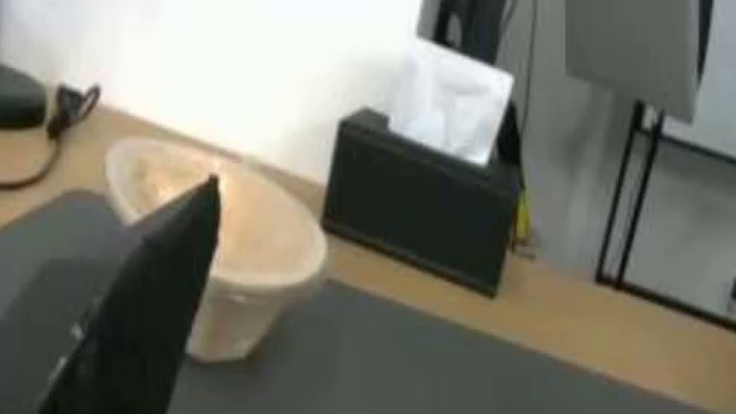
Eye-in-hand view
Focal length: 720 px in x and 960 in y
[INFO] the beige pulp bowl/the black tissue box located at [408, 202] farther from lens: the black tissue box
[INFO] true length of the black tissue box located at [408, 202]: 19 centimeters
